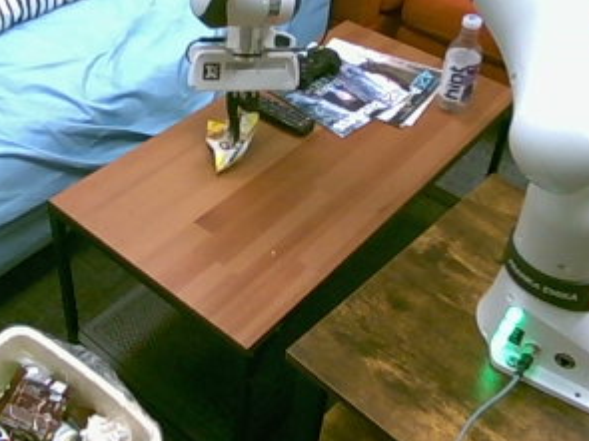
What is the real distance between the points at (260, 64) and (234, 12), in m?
0.190
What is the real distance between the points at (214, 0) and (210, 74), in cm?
20.2
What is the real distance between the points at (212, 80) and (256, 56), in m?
0.088
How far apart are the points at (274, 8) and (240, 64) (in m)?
0.166
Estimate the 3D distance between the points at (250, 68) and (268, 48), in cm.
5.0
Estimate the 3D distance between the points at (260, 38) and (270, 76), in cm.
8.1
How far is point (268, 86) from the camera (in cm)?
142.9
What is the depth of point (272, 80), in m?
1.428
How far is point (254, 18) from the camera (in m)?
1.276
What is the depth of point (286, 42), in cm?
140.0
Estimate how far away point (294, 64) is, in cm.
142.3
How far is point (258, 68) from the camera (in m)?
1.418
